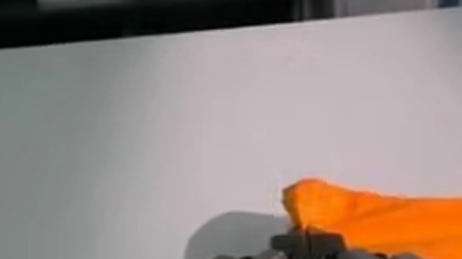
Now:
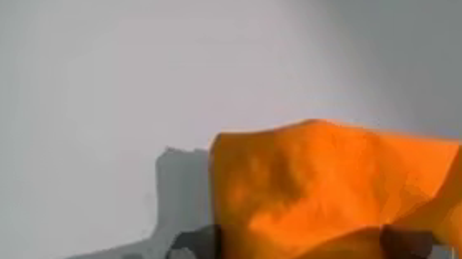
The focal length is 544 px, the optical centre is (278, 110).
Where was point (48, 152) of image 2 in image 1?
out of view
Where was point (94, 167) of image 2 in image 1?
out of view
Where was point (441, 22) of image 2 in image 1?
out of view
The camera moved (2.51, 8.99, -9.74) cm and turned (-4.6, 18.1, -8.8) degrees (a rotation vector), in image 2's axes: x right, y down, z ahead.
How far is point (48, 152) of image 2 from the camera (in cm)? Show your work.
Match in image 1: out of view, so can't triangulate
Depth ≈ 24.8 cm
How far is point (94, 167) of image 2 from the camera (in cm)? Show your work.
Match in image 1: out of view, so can't triangulate
Depth ≈ 24.7 cm
